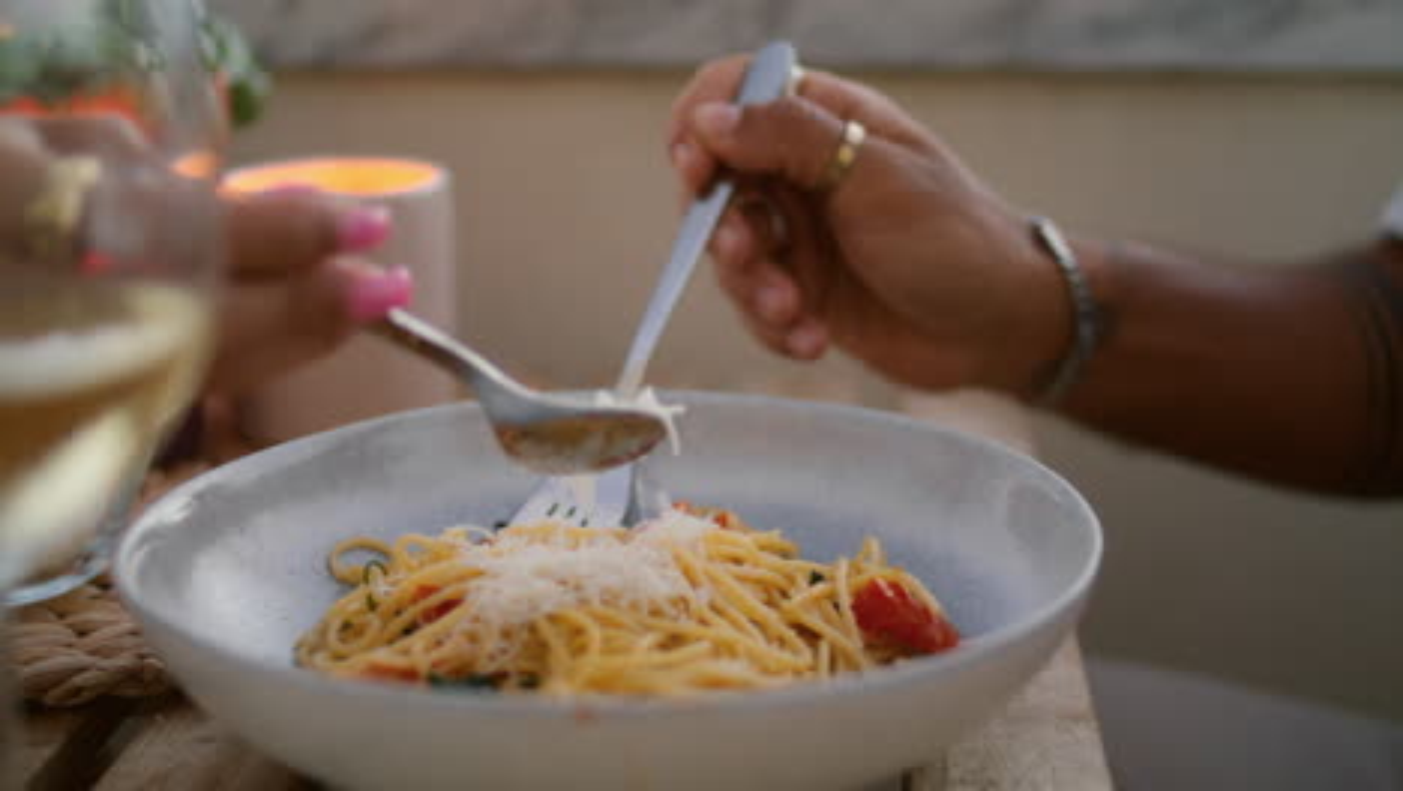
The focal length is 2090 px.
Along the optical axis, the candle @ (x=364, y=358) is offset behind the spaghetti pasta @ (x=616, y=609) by 0.191 m.
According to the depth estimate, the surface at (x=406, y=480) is 0.571 m from the camera.
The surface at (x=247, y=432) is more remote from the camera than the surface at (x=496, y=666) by 0.224 m.
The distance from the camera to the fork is 0.629 m.
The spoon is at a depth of 0.538 m.
